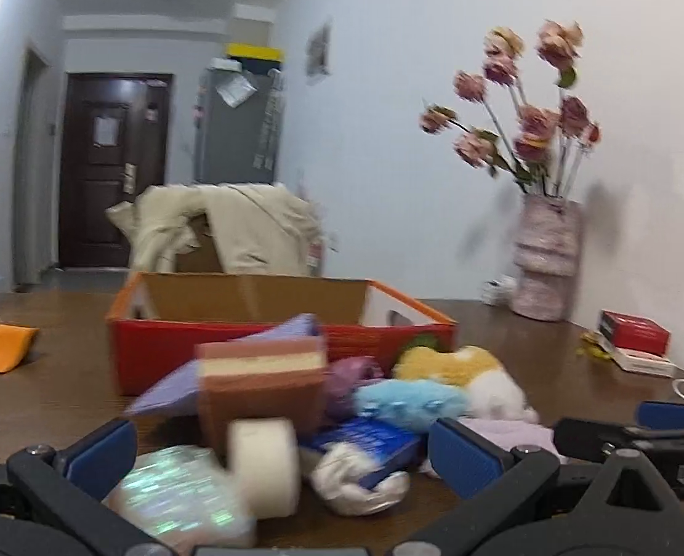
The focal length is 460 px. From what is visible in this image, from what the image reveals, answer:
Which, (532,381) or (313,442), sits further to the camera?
(532,381)

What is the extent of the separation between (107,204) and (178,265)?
373.2cm

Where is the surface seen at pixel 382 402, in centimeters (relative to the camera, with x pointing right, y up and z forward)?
(3.1, -9.1, 33.0)

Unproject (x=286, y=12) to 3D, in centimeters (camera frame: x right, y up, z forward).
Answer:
(-35.7, 202.1, 305.1)

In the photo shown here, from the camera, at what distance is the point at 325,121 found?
90.57 inches

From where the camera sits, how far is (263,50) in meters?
3.13

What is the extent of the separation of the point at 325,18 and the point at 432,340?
2.40 m

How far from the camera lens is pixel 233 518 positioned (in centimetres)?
18.6

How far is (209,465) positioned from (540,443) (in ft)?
0.73

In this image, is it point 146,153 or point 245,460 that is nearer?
point 245,460

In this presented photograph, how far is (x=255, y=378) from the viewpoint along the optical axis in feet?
0.79

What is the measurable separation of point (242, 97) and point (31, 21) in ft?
6.21

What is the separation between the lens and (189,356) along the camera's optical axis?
375mm

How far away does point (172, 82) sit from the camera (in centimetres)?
430.3

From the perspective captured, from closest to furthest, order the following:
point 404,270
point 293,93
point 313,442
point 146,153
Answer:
point 313,442
point 404,270
point 293,93
point 146,153

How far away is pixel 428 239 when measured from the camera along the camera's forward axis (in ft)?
4.71

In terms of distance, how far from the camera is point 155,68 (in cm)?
418.9

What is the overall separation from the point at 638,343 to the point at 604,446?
560mm

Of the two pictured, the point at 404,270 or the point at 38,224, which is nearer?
the point at 404,270

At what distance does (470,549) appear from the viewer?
6.1 cm

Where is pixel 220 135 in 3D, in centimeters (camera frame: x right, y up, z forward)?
(-82.4, 100.6, 301.9)

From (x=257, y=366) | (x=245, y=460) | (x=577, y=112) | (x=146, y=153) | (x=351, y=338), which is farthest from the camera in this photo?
(x=146, y=153)

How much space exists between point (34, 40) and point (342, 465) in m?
4.05
